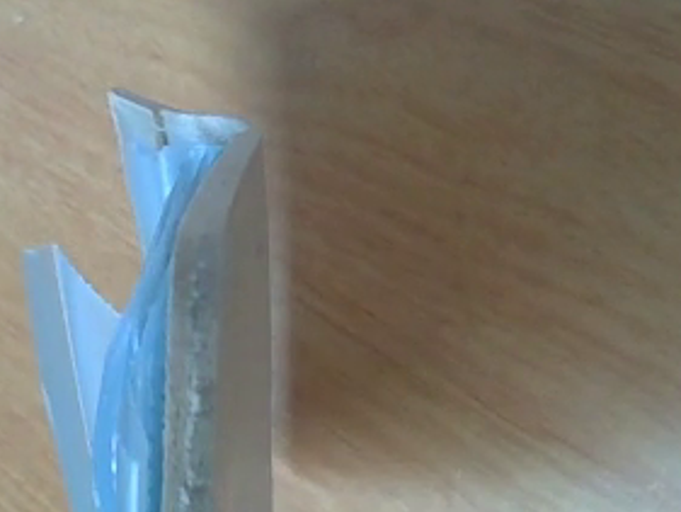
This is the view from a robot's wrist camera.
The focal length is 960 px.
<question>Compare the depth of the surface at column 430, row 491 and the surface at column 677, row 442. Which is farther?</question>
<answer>surface at column 430, row 491</answer>
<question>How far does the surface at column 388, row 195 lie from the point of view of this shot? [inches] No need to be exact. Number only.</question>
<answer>8</answer>
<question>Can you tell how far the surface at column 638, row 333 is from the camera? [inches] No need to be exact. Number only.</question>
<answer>7</answer>
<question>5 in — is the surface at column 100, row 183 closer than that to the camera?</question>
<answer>Nope.</answer>
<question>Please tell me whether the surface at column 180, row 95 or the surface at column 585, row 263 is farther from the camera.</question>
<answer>surface at column 180, row 95</answer>
